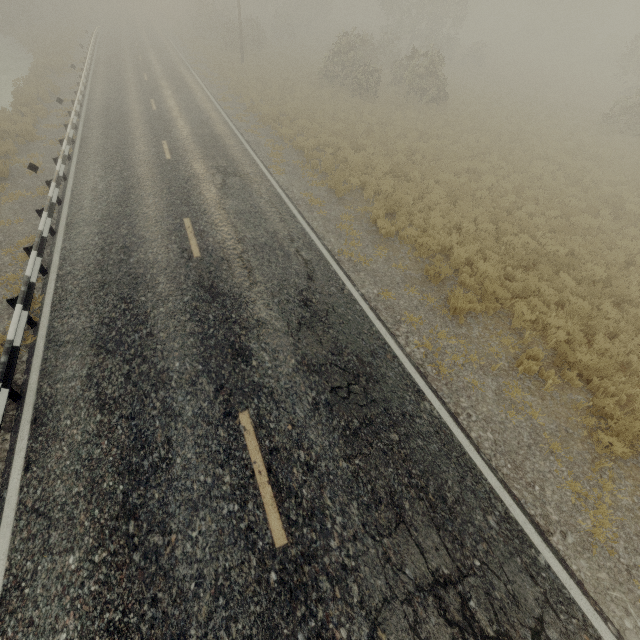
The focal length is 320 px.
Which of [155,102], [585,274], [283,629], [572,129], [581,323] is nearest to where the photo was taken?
[283,629]

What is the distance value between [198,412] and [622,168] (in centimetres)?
2270

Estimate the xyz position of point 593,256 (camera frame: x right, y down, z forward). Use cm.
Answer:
(887, -206, 1038)

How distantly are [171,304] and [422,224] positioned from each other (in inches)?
345

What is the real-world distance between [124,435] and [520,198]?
16384mm

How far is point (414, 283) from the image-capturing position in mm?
9305

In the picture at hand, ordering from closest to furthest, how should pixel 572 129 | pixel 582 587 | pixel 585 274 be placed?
1. pixel 582 587
2. pixel 585 274
3. pixel 572 129

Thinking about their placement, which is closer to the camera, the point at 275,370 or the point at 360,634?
the point at 360,634

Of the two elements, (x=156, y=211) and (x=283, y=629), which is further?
(x=156, y=211)

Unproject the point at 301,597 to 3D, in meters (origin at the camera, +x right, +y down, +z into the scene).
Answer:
(-0.25, 3.68, 4.24)

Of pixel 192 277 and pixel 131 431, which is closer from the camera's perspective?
pixel 131 431

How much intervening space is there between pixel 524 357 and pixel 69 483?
9.01 meters

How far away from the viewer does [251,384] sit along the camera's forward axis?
640 cm

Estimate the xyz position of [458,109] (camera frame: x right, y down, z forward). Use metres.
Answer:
(9.47, -14.40, 21.89)

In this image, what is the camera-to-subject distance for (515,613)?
4.30m

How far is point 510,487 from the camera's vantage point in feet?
18.3

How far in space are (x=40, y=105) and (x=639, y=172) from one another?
30985 mm

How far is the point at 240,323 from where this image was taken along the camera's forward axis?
7492 mm

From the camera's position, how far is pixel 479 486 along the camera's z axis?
5422 mm

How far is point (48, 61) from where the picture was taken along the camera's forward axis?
2352 cm

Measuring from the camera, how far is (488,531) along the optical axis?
16.3 feet

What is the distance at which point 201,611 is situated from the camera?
411 cm
